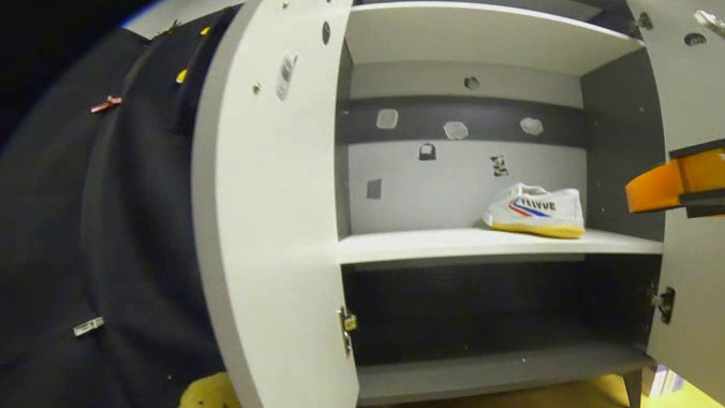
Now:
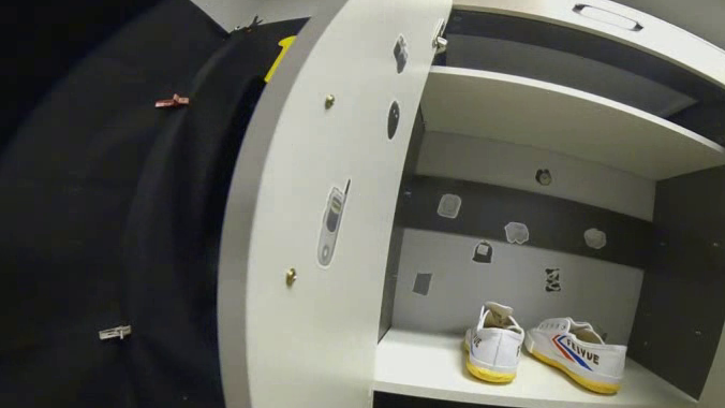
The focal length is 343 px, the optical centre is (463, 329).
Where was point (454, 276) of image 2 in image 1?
[403, 177]
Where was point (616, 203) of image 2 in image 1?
[545, 96]
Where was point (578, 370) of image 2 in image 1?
[538, 222]
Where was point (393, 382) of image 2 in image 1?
[359, 253]
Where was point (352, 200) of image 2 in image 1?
[303, 65]
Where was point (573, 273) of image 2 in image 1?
[517, 157]
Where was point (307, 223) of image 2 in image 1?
[274, 58]
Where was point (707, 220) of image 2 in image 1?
[631, 93]
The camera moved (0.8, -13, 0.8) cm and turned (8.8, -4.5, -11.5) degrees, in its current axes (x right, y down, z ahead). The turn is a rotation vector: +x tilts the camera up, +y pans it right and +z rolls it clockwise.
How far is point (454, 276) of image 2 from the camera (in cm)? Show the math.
Match in image 1: (403, 177)
Lens distortion: too large to triangulate
Depth by eye: about 63.4 cm
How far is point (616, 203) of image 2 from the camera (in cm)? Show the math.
Match in image 1: (545, 96)
Lens distortion: too large to triangulate
Depth by eye: about 61.2 cm
